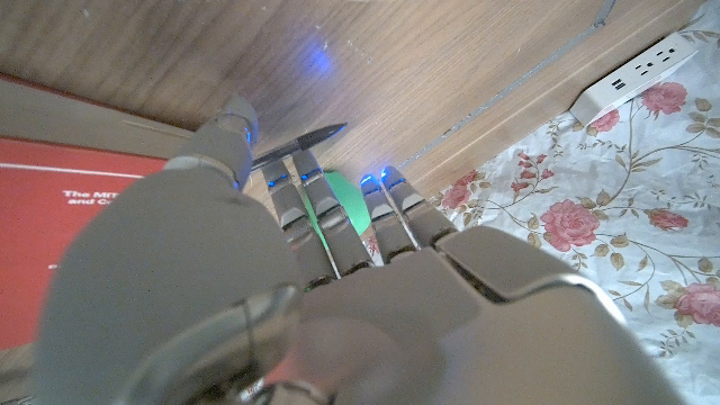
The red book @ 68,192 from the strip @ 641,69, distance? Give it in inches. Answer in JSON.
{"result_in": 27.1}
I'd like to know the distance between the point at 631,136 and the point at 359,34. Give it in inches. Answer in JSON.
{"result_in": 22.9}
How much distance separates the camera from the strip @ 641,69? Give it in inches. Answer in JSON.
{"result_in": 16.0}
